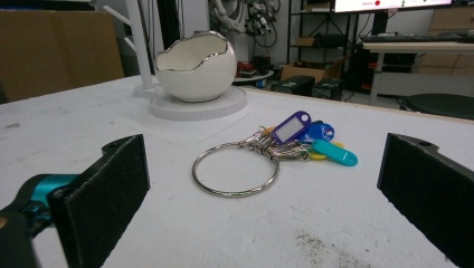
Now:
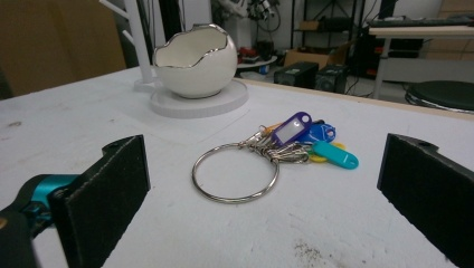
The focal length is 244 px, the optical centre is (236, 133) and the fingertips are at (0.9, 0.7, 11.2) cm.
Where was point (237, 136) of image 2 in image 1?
[237, 137]
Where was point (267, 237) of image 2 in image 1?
[269, 228]
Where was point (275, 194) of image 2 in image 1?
[276, 189]
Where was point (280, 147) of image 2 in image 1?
[279, 146]
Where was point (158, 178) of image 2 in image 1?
[158, 174]
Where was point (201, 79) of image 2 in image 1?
[201, 83]
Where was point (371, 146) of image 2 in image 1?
[370, 146]
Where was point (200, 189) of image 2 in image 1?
[200, 184]
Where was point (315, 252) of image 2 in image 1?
[318, 242]
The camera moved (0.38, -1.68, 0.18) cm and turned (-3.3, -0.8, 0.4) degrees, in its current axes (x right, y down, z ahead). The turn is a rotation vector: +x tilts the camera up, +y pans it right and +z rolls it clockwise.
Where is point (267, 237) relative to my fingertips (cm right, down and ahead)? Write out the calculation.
Match in image 1: (269, 228)
Lens distortion: small
Corrected for the turn = (269, 228) rotated by (3.3, 0.8, -0.4) degrees = (272, 212)
Disparity in y = 212 - 237 = -25 px
Pixels from centre = 212 - 133 = 79 px
Depth = (focal length * move down - pixels from centre * move ahead) / disparity = (244 * (-1.68) - 79 * 0.18) / (-25) = (-409.92 - 14.22) / (-25) = -424.14 / (-25) = 17.0 cm
Right of the camera = (x - centre x) * depth / focal length = (267 - 236) * 17.0 / 244 = 2.2 cm
Down from the camera = (y - centre y) * depth / focal length = (237 - 133) * 17.0 / 244 = 7.2 cm
Offset = (right, down, depth) - fingertips = (2.2, 7.2, 17.0) - (0.9, 0.7, 11.2) = (1.3, 6.5, 5.8) cm
Between the fingers? no
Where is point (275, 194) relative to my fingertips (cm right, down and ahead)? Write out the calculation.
Match in image 1: (276, 189)
Lens distortion: small
Corrected for the turn = (276, 189) rotated by (3.3, 0.8, -0.4) degrees = (279, 174)
Disparity in y = 174 - 194 = -20 px
Pixels from centre = 174 - 133 = 41 px
Depth = (focal length * move down - pixels from centre * move ahead) / disparity = (244 * (-1.68) - 41 * 0.18) / (-20) = (-409.92 - 7.38) / (-20) = -417.3 / (-20) = 20.9 cm
Right of the camera = (x - centre x) * depth / focal length = (275 - 236) * 20.9 / 244 = 3.3 cm
Down from the camera = (y - centre y) * depth / focal length = (194 - 133) * 20.9 / 244 = 5.2 cm
Offset = (right, down, depth) - fingertips = (3.3, 5.2, 20.9) - (0.9, 0.7, 11.2) = (2.4, 4.5, 9.7) cm
Between the fingers? no
